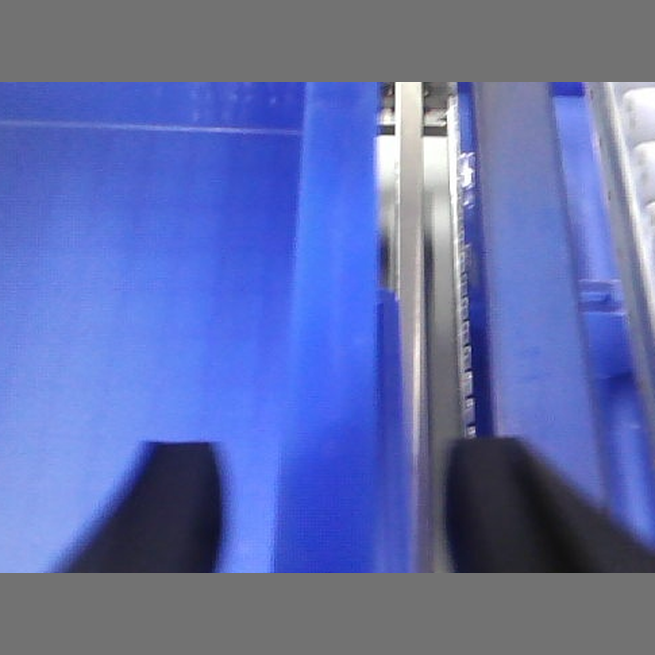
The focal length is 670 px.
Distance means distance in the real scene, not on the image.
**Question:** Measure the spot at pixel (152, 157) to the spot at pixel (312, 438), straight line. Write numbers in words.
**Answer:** Twenty-one centimetres.

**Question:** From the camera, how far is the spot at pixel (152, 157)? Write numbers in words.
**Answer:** Thirty-two centimetres.

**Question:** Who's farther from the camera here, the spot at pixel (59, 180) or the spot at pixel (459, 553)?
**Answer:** The spot at pixel (59, 180).

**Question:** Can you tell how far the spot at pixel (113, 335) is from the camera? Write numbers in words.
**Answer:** Twenty-nine centimetres.

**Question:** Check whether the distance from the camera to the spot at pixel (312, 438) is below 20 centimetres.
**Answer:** Yes.

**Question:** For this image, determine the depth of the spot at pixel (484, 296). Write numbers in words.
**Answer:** Twenty-eight centimetres.

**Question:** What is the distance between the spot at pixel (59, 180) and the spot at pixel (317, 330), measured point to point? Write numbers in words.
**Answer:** Twenty-one centimetres.

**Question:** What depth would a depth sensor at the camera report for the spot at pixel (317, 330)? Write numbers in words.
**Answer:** Sixteen centimetres.

